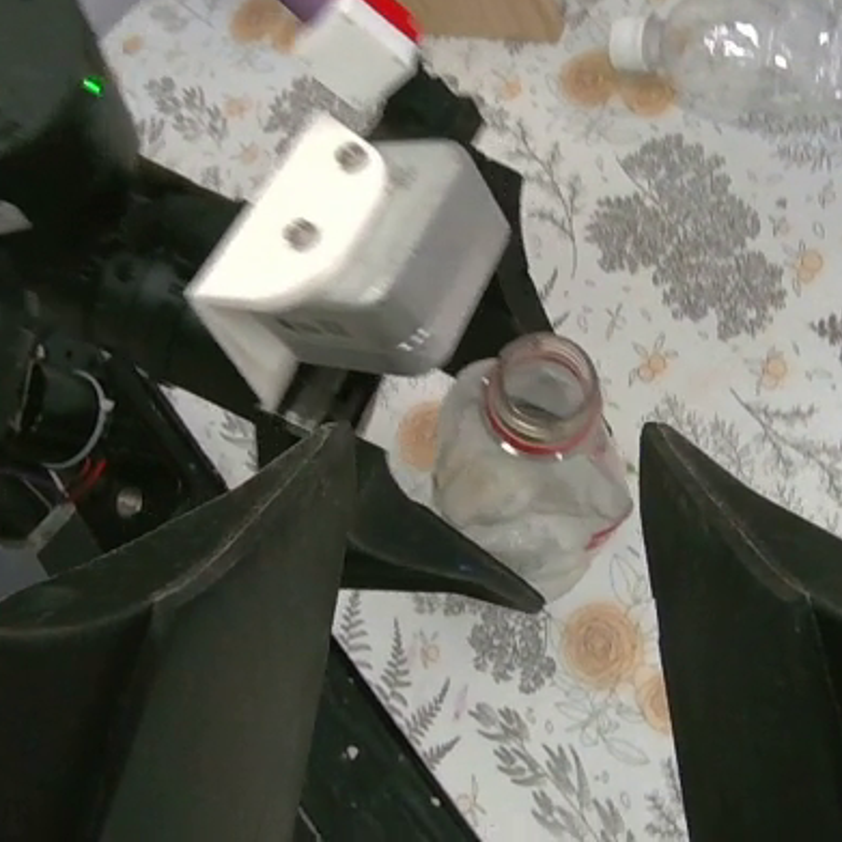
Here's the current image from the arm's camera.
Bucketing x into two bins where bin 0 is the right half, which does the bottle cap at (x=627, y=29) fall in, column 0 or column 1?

column 0

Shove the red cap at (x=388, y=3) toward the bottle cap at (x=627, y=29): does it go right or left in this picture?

right

